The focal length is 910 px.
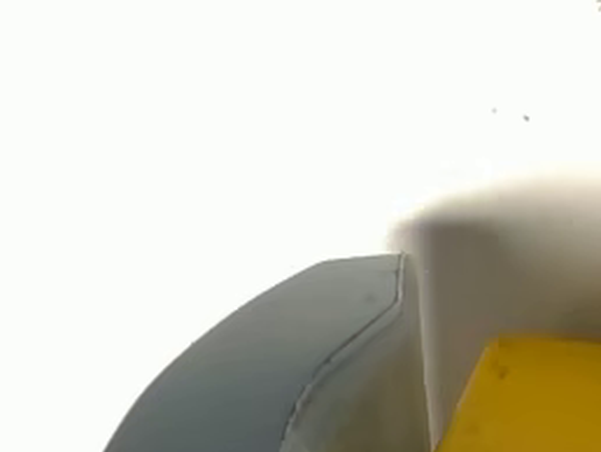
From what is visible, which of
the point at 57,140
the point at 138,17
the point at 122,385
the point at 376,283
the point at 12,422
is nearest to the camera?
the point at 376,283

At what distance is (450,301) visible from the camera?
0.154 meters

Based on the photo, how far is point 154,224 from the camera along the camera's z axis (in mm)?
177

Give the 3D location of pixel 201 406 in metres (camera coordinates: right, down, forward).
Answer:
(-0.010, 0.018, 0.092)

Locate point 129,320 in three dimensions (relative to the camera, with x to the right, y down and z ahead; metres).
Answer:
(-0.035, 0.020, 0.192)

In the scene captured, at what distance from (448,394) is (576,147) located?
5.2 cm

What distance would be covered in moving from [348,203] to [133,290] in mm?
55

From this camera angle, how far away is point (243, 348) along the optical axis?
10.0cm

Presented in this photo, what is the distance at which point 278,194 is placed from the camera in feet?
0.529

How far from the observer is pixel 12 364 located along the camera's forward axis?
0.215 meters

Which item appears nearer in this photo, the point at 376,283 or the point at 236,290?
the point at 376,283

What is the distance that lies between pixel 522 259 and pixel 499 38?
0.035 meters

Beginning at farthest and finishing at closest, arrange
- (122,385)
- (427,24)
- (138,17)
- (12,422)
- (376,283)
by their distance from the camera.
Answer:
(12,422) > (122,385) > (138,17) > (427,24) > (376,283)

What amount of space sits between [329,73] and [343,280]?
1.83 inches

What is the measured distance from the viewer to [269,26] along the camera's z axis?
5.83 inches

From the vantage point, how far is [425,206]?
0.488 ft

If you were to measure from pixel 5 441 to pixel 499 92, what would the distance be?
158mm

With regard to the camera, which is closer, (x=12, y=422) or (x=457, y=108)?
(x=457, y=108)

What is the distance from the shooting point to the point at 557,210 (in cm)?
13.8

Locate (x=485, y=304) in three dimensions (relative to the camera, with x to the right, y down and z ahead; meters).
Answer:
(0.031, 0.013, 0.151)

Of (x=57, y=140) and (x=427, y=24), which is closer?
(x=427, y=24)

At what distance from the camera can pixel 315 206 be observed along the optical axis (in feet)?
0.520

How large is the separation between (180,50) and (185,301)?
50 mm
